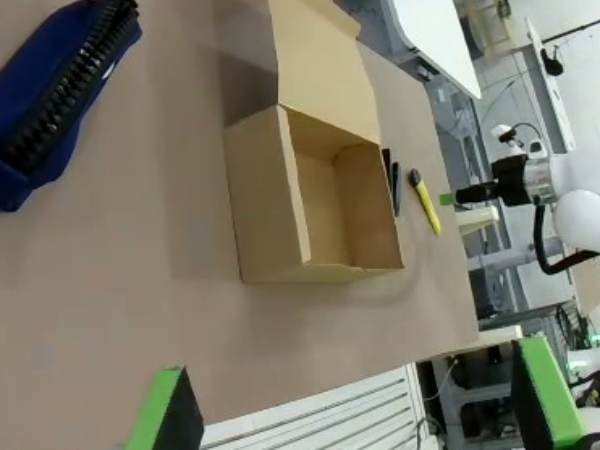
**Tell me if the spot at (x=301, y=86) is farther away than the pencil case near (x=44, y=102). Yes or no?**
yes

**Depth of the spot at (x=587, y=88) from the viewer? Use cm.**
402.8 cm

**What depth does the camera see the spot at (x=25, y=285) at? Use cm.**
42.9 cm

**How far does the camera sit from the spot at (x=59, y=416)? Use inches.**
16.6 in

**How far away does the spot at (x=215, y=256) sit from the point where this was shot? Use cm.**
62.0 cm

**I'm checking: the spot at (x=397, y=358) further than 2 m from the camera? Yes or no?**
no

